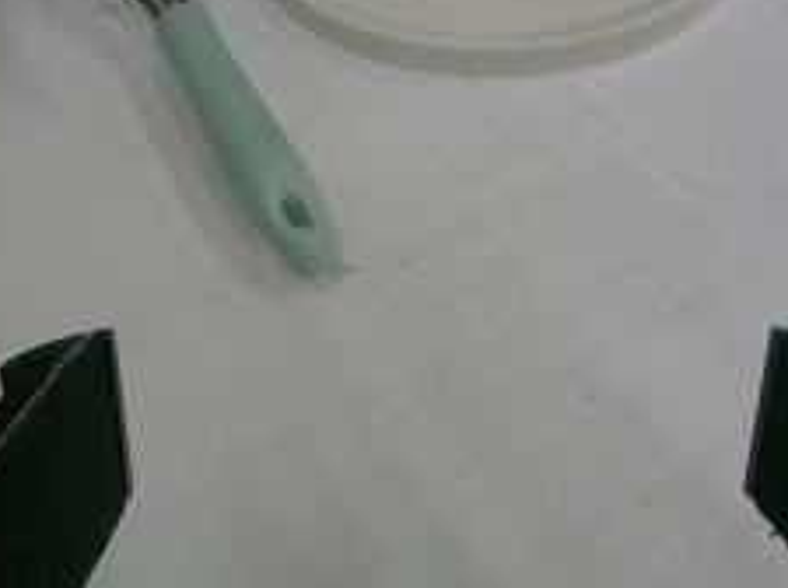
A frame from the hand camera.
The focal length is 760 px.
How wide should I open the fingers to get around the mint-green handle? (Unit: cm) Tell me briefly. roughly 2.2 cm
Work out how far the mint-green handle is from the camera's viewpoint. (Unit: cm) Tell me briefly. About 23.6 cm.
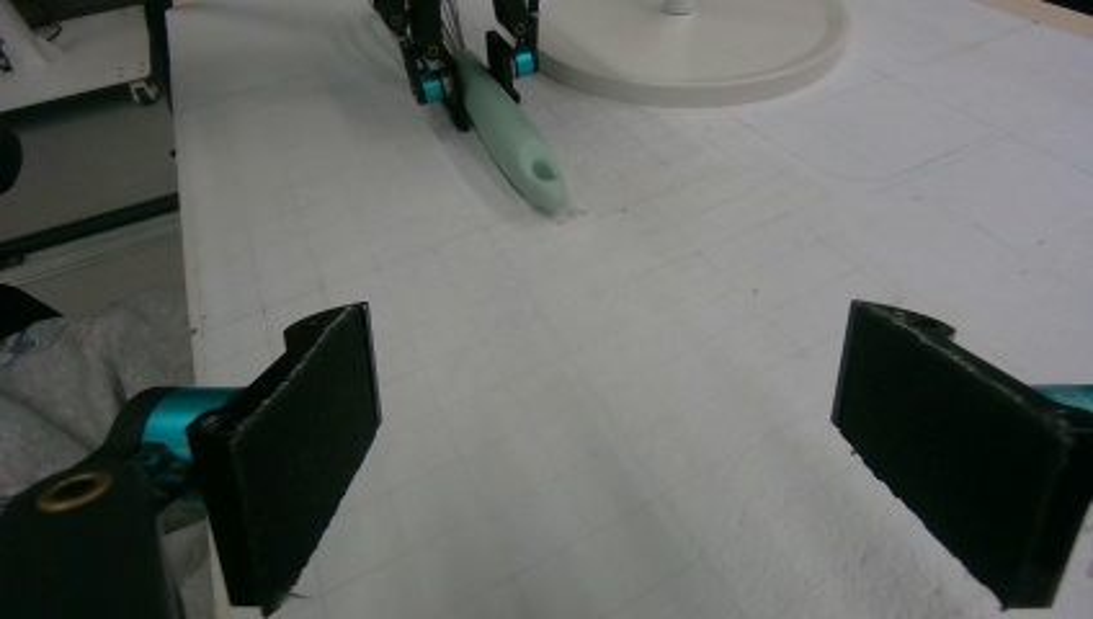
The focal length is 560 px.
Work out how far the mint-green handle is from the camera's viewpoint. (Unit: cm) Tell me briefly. About 25.1 cm.
